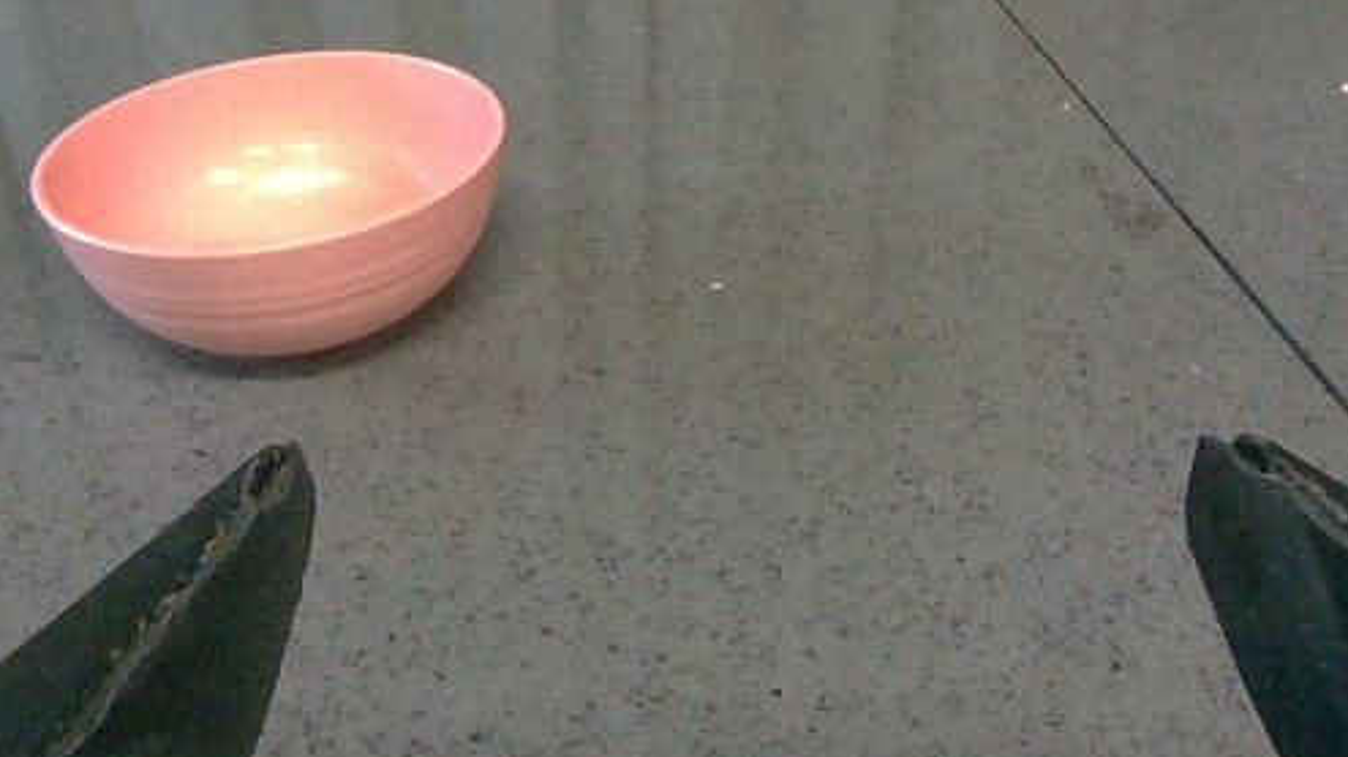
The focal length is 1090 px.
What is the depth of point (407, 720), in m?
0.218
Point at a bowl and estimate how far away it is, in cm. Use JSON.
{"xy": [268, 202], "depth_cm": 38.0}
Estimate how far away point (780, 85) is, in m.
0.492
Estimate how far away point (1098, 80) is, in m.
0.494
